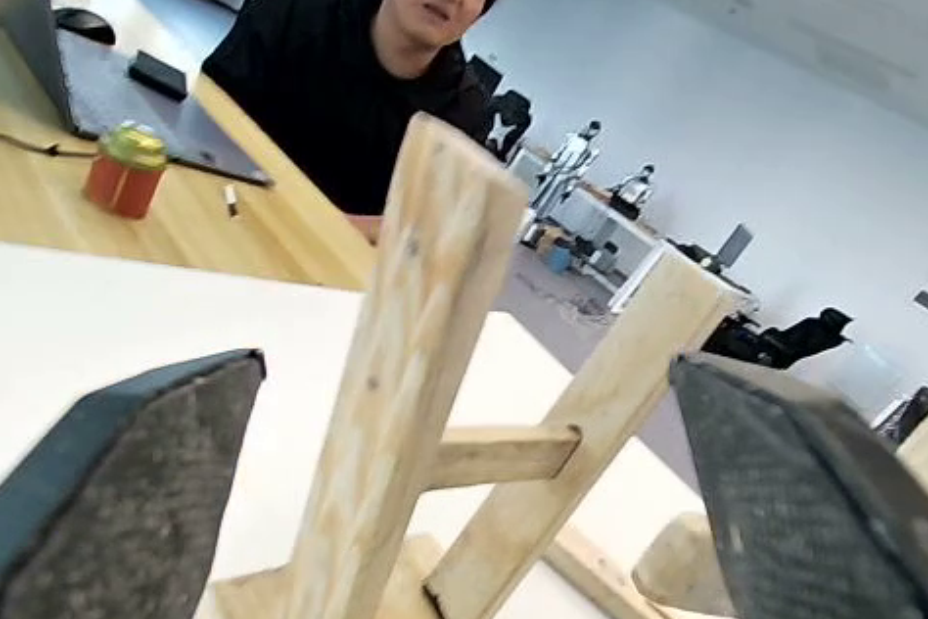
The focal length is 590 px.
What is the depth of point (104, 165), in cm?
50.5
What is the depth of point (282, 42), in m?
1.03
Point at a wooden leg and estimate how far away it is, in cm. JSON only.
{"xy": [676, 308], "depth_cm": 25.7}
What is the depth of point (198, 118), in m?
0.83
